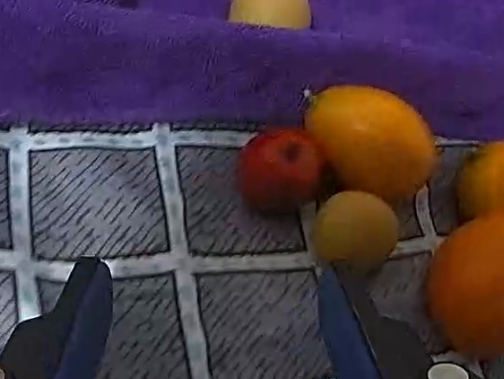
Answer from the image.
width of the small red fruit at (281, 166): 23 mm
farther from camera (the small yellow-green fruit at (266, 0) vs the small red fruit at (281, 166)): the small yellow-green fruit
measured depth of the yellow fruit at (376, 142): 152 mm
